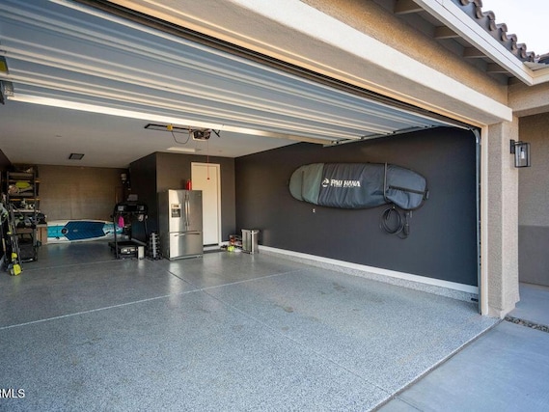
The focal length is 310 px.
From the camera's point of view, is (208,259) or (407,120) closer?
(407,120)

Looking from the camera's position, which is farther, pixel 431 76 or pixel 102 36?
pixel 431 76

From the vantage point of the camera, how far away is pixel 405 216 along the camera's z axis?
4.76m

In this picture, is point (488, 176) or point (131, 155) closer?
point (488, 176)

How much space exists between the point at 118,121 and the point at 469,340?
5.00m

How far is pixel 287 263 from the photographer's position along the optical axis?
6391mm

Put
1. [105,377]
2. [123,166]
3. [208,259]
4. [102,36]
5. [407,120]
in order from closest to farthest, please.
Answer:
[102,36]
[105,377]
[407,120]
[208,259]
[123,166]

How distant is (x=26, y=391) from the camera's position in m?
2.14

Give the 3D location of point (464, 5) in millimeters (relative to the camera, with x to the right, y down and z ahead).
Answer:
(1299, -1376, 2160)

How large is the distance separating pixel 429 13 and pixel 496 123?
7.27 ft

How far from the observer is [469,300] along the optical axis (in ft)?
13.5

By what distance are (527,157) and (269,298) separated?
354 centimetres

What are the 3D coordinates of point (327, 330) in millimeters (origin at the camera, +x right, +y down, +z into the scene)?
(545, 1290, 3208)

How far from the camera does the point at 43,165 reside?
9.59 meters

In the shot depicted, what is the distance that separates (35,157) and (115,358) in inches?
311

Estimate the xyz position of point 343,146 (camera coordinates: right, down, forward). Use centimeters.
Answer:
(125, -109, 563)

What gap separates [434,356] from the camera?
8.95 ft

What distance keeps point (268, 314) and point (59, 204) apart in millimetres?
9484

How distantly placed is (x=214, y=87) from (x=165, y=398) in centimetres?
250

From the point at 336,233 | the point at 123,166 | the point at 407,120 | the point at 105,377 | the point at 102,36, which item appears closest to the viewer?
the point at 102,36

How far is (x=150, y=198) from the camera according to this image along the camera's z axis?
25.3ft

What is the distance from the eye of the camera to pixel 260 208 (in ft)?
25.0

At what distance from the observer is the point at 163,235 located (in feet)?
23.0
